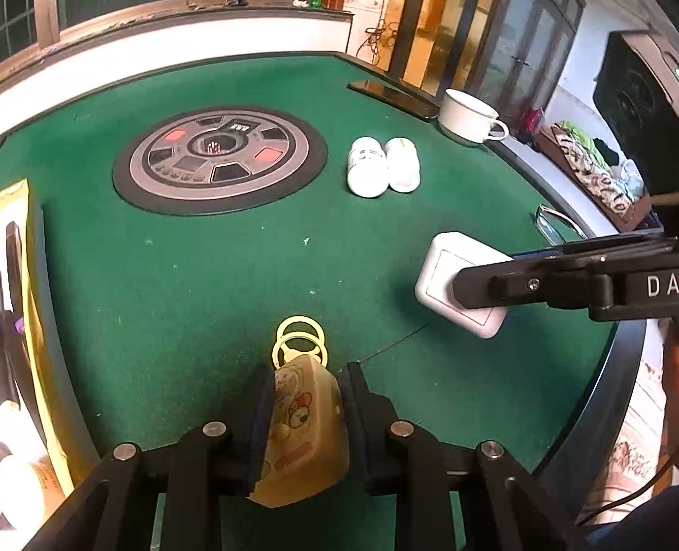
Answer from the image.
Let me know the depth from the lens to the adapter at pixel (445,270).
About 143 mm

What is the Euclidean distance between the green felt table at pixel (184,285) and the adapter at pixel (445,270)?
About 157 mm

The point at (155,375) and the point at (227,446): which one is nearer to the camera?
The point at (227,446)

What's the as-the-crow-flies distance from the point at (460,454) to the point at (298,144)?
About 315 mm

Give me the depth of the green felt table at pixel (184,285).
About 180 mm

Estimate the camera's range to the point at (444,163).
About 347 mm

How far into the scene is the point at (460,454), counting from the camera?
About 69 mm

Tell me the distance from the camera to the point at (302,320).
About 179 mm

